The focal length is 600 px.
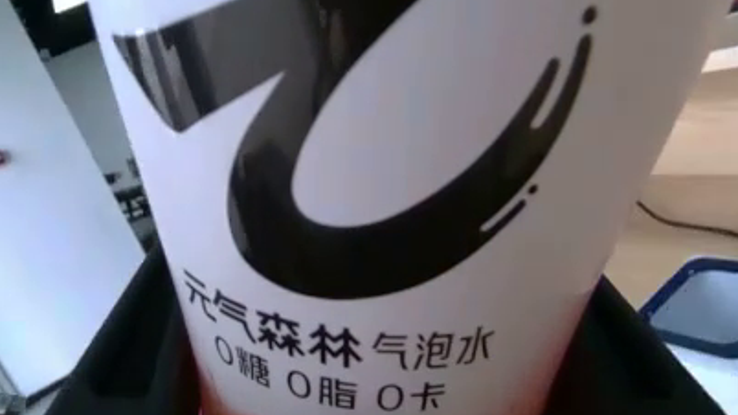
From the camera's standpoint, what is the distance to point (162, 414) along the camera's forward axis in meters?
0.075

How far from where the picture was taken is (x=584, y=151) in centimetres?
6.0

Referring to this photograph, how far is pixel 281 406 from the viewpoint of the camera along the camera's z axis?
7.6cm

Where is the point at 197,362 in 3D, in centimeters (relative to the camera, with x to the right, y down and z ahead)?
(-2.5, 2.3, 8.6)

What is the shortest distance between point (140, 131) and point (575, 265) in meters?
0.051

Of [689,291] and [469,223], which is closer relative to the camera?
[469,223]

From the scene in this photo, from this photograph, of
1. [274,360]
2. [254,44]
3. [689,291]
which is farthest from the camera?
[689,291]

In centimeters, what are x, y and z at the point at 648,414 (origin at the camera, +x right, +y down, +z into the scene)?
(3.6, 2.7, 7.9)

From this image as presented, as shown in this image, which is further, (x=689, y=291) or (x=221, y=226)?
(x=689, y=291)

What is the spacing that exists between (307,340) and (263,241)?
14 mm

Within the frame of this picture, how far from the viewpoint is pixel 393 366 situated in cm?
7.0

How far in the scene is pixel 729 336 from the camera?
0.381 metres

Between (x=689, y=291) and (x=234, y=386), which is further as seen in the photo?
(x=689, y=291)

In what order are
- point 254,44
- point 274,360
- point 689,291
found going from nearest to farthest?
1. point 254,44
2. point 274,360
3. point 689,291

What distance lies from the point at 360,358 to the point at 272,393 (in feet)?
0.047

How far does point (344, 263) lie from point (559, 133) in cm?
2.4

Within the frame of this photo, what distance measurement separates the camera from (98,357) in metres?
0.081

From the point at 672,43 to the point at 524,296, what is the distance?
2.9 centimetres

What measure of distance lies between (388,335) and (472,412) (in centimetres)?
2.0

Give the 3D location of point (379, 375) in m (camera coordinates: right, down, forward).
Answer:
(0.001, 0.020, 0.071)

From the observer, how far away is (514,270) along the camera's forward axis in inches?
2.60

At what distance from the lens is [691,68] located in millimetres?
62

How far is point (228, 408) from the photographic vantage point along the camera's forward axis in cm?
8.2
